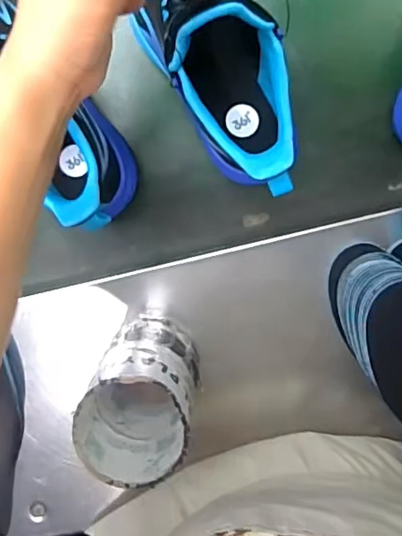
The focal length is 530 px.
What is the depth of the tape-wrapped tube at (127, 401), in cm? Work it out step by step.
Edges: (136, 315), (135, 488)
Actual size ~ 14.0 cm
Size in the image = sqrt((136 - 135)**2 + (488 - 315)**2) = 173 px
Distance from the camera = focal length * actual size / size in the image = 530 * 14.0 / 173 = 42.9 cm
